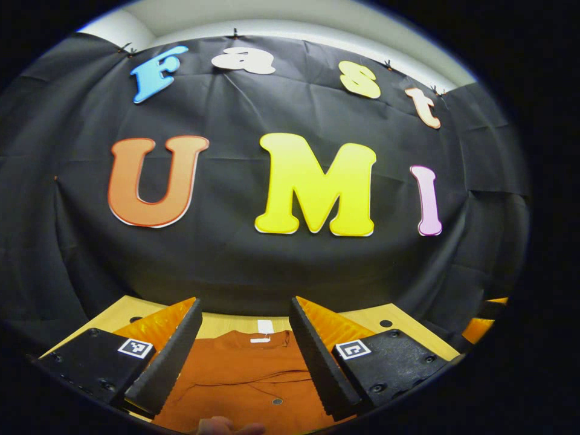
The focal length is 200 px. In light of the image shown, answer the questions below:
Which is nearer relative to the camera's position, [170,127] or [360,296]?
[170,127]

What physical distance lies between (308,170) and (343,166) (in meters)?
0.11

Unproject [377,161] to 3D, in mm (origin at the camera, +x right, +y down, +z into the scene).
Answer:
(290, -201, 552)

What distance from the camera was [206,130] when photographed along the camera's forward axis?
0.46 metres

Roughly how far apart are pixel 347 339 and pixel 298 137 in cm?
52.6

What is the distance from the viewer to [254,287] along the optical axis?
509mm

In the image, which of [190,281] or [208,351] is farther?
[190,281]

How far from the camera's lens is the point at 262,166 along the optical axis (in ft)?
1.58

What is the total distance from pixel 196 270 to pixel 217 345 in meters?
0.25

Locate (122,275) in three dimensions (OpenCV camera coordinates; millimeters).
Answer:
(-550, 225, 437)

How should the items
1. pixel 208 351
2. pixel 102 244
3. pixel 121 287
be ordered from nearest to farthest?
pixel 208 351 → pixel 102 244 → pixel 121 287

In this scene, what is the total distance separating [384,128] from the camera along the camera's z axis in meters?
0.56

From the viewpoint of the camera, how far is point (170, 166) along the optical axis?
0.44m

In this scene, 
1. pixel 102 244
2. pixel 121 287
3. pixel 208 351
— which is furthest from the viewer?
pixel 121 287

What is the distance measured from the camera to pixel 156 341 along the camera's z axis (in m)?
0.06

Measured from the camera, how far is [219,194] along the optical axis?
1.524 ft

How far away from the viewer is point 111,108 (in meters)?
0.36

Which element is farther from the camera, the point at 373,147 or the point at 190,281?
the point at 373,147

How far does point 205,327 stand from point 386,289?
652 millimetres

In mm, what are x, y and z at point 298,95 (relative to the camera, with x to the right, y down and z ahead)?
(50, -438, 500)

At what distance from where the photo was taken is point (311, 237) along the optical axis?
522 mm

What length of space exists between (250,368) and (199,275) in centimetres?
31.9

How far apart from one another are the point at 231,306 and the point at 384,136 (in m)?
0.81
